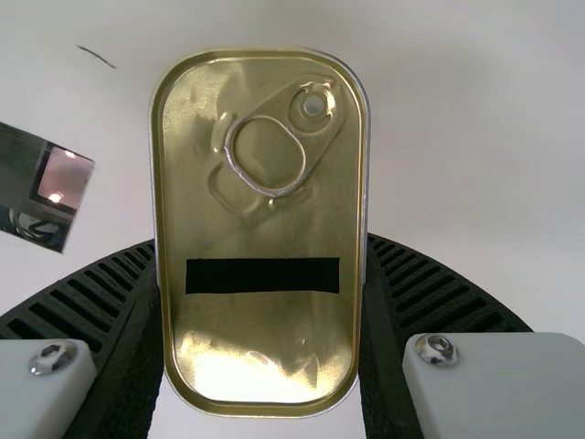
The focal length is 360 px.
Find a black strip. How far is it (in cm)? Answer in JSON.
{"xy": [218, 276], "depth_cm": 9.3}
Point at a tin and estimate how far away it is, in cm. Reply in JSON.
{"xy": [260, 130], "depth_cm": 8.9}
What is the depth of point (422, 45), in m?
0.22
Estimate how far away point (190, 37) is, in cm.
21.2
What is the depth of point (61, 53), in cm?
20.9
